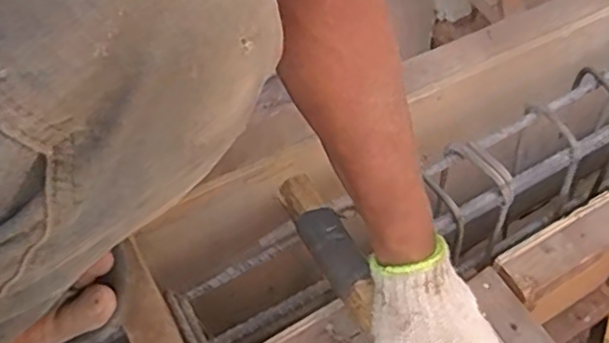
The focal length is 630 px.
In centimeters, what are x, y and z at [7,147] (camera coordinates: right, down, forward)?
(-9.0, -0.7, 20.8)

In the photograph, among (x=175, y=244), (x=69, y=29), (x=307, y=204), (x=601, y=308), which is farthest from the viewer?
(x=601, y=308)

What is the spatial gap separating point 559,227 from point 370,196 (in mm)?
364

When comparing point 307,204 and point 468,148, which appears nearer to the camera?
point 307,204

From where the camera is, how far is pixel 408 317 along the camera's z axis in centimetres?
38.7

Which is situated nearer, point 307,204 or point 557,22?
point 307,204

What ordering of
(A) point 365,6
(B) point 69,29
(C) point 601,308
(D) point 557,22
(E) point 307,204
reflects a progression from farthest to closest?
(C) point 601,308
(D) point 557,22
(E) point 307,204
(A) point 365,6
(B) point 69,29

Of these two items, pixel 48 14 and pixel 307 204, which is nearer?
pixel 48 14

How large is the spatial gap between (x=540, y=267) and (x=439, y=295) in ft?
0.952

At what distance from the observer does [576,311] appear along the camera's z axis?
3.185 ft

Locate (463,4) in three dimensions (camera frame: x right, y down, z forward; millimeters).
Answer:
(473, -494, 1827)

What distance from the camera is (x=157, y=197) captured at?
308 millimetres

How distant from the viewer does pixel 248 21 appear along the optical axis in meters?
0.250

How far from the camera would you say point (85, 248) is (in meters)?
0.317

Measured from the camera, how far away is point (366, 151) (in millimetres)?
383

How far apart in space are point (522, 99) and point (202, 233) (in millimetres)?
412

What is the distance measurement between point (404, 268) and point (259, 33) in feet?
0.638

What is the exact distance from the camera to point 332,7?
359mm

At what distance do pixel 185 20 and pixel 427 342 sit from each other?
251 millimetres

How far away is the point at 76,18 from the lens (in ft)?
0.686

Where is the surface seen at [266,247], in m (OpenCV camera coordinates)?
(-0.034, 0.071, 0.594)

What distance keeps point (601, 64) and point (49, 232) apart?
673 millimetres

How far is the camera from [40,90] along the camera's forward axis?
208 millimetres
